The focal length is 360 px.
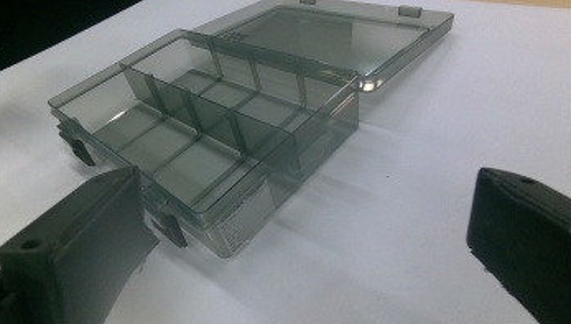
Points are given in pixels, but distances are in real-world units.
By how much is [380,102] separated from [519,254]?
0.624 feet

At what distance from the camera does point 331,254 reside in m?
0.178

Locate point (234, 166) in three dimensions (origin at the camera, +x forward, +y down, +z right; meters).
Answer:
(0.232, 0.003, -0.033)

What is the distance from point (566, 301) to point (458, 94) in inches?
8.06

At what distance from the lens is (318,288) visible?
6.52 inches

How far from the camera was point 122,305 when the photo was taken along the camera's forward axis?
0.177 meters

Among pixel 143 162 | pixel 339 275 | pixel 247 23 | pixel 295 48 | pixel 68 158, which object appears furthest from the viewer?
pixel 247 23

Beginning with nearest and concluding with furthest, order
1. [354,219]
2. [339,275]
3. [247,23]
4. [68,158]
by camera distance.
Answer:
1. [339,275]
2. [354,219]
3. [68,158]
4. [247,23]

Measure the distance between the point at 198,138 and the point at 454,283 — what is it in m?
0.186

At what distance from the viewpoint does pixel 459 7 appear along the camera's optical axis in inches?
13.34

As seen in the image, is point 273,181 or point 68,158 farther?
point 68,158

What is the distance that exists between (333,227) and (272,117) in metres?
0.108

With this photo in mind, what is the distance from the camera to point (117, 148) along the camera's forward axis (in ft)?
0.897

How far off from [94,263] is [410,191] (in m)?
0.167

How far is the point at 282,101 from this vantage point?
0.914 feet

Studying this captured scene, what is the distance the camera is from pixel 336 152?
22.9 cm

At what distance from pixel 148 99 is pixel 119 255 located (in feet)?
0.821

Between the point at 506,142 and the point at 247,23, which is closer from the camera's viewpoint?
the point at 506,142

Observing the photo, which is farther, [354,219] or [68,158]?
[68,158]

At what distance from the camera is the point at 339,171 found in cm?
21.6

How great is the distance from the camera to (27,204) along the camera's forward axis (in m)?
0.245

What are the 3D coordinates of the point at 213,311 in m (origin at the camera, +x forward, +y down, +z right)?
(0.166, 0.070, -0.034)

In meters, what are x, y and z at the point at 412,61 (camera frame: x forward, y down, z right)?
(0.286, -0.080, 0.101)
